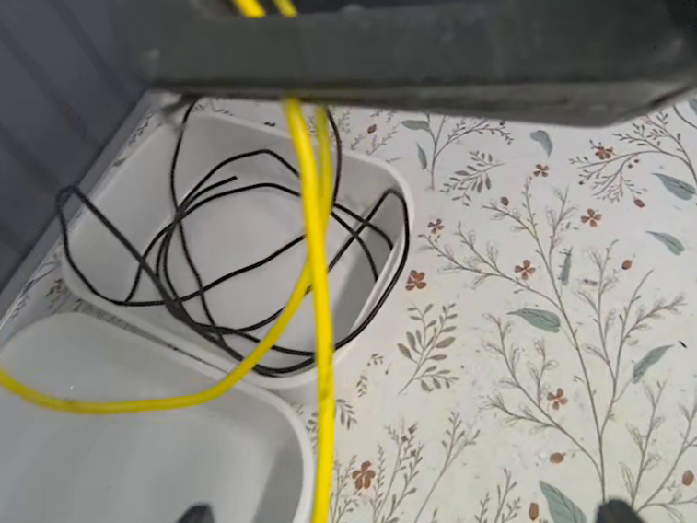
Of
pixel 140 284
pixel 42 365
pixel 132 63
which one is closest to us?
pixel 132 63

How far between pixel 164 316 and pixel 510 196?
275 millimetres

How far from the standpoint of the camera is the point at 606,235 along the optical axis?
0.43m

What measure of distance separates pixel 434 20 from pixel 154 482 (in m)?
0.41

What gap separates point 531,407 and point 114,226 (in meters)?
0.33

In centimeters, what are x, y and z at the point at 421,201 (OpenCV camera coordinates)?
(5.9, -4.7, 48.7)

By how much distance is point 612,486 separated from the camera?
1.171 feet

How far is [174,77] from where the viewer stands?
92 mm

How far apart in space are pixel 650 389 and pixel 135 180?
1.312 ft

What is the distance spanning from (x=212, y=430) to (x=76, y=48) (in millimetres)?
369

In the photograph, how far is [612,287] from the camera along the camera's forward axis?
409 millimetres

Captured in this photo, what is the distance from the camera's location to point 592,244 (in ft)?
1.41

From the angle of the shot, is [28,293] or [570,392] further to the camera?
[28,293]

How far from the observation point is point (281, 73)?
0.280 feet

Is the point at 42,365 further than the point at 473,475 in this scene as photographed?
Yes

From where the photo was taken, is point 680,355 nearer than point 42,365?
Yes

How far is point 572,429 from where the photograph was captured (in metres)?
0.38

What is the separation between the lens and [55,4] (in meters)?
0.56

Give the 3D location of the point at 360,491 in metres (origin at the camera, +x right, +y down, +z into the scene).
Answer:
(0.010, 0.127, 0.396)

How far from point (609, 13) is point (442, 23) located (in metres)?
0.02

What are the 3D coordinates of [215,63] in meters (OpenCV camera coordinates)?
(-0.019, -0.027, 0.089)

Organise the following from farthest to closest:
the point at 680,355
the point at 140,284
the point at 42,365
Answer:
the point at 140,284, the point at 42,365, the point at 680,355

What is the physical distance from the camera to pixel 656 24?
0.06 metres
